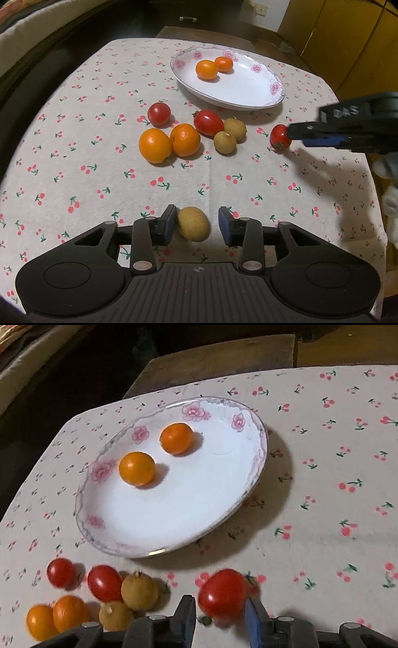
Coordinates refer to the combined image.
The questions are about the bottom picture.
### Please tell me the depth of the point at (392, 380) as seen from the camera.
11.0 in.

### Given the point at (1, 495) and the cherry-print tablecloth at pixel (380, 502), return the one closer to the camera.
The cherry-print tablecloth at pixel (380, 502).

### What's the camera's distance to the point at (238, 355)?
18.1 in.

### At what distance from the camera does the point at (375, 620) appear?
6.1 in.

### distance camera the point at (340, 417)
10.9 in.

